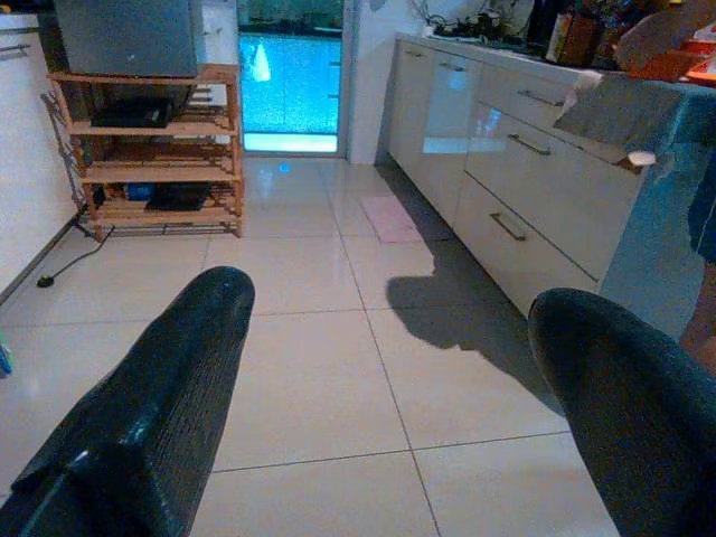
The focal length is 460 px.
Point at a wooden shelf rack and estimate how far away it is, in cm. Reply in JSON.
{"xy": [213, 165], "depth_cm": 164.1}
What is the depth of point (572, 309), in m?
0.091
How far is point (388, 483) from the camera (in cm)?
89.4
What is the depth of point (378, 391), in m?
1.090
